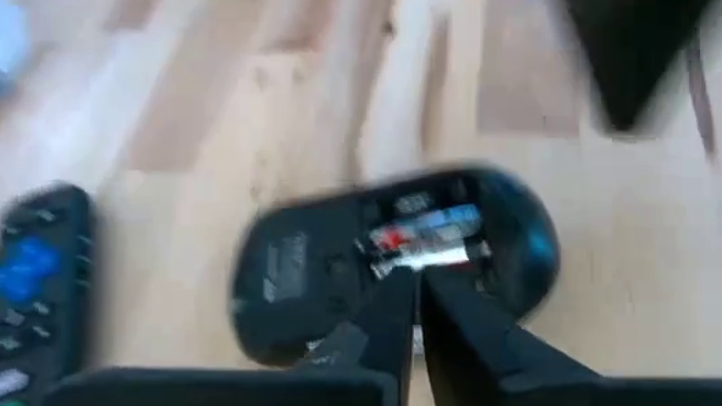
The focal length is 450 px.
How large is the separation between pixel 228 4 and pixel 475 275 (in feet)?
0.873

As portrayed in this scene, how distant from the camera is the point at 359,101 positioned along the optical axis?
0.229 metres

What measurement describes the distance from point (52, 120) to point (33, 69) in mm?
68

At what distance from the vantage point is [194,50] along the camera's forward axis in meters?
0.285

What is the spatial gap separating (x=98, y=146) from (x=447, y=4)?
0.702 ft

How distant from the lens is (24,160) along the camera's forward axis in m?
0.259

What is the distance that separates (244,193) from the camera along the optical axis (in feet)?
0.693

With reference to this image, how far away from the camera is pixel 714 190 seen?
0.164 meters

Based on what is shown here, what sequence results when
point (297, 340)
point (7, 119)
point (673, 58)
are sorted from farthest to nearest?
point (7, 119) → point (297, 340) → point (673, 58)

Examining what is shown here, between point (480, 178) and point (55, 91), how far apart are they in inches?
11.16

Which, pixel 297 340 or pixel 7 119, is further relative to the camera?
pixel 7 119

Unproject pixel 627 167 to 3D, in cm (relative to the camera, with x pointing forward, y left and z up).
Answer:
(17.7, -10.9, 1.4)

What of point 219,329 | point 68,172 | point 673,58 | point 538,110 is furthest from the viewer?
point 68,172

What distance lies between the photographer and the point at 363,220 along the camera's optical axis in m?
0.151

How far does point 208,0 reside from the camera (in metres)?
0.317

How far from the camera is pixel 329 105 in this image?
23.2 centimetres

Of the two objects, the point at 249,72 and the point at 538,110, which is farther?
the point at 249,72

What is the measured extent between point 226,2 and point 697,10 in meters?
0.289

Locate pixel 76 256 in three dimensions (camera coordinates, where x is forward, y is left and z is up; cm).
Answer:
(18.9, 11.9, -2.3)

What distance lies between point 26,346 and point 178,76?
16.9cm

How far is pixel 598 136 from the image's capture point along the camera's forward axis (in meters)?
0.188

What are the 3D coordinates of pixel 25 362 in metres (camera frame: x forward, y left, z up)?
(0.164, 0.123, -0.059)
